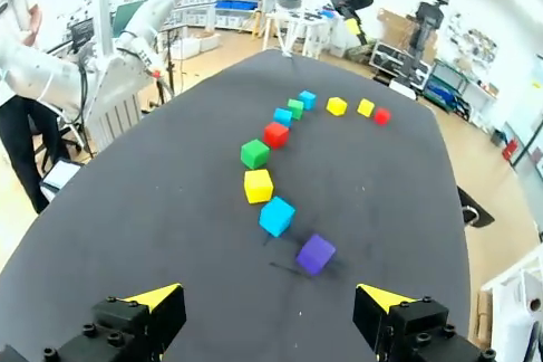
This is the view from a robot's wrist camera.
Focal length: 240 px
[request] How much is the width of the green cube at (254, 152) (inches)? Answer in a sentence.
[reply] The breadth of the green cube at (254, 152) is about 1.7 inches.
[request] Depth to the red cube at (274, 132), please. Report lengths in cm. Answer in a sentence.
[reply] Measured from the camera, the red cube at (274, 132) is 37.3 centimeters away.
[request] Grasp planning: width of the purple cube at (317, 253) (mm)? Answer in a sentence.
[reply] In reality, the purple cube at (317, 253) is 39 millimeters wide.
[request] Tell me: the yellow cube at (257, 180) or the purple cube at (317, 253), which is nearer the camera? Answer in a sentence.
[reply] Weighing the yellow cube at (257, 180) against the purple cube at (317, 253) for camera distance, the nearer is the purple cube.
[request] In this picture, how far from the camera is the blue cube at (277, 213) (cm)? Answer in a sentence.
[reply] The distance between the lens and the blue cube at (277, 213) is 27.4 centimeters.
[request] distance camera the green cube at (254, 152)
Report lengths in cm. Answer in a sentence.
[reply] Looking through the camera, the green cube at (254, 152) is about 33.7 centimeters away.
